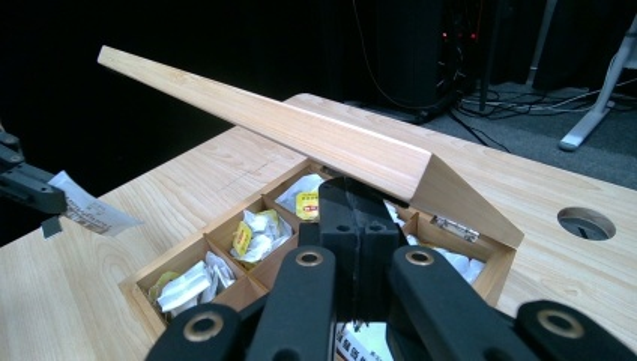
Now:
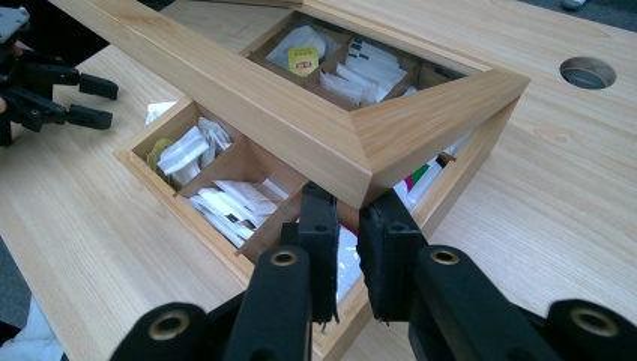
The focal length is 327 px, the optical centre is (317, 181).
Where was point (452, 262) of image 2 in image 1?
on the gripper
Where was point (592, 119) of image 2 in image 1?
[600, 272]
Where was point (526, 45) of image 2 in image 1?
[522, 194]
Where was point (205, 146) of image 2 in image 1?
[207, 283]
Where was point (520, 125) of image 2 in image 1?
[525, 273]
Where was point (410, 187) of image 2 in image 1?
hidden
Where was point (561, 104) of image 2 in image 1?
[564, 253]
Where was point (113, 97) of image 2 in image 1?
hidden
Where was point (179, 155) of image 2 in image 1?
[180, 291]
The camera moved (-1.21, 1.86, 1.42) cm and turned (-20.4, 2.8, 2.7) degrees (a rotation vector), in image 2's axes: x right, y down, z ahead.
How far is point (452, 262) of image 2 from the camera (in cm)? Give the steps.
Match in image 1: it moves with the camera, so can't triangulate
Depth ≈ 6.9 cm
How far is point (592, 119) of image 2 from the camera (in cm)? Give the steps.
Match in image 1: (600, 272)
Lens distortion: small
With the camera's turn undone = (600, 272) rotated by (20.4, -2.8, -2.7) degrees = (567, 140)
Parallax in x = 567 − 592 = -25 px
Pixels from centre = 567 − 317 = 250 px
Depth = (focal length × move right − pixels from centre × move ahead) ÷ parallax = (327 × (-1.21) − 250 × 1.42) ÷ (-25) = (-395.67 − 355) ÷ (-25) = -750.67 ÷ (-25) = 30.0 cm
